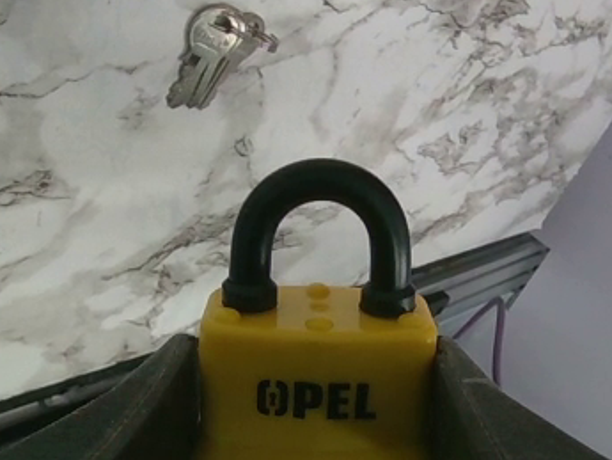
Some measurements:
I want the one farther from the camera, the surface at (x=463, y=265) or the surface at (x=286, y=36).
surface at (x=463, y=265)
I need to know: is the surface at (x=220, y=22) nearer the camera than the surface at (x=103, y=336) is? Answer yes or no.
yes
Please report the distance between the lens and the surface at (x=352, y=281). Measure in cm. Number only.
47.3
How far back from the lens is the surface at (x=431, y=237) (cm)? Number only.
52.2
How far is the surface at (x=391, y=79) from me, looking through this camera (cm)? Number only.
34.7
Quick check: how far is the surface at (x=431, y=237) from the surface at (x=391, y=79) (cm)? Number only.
20.0
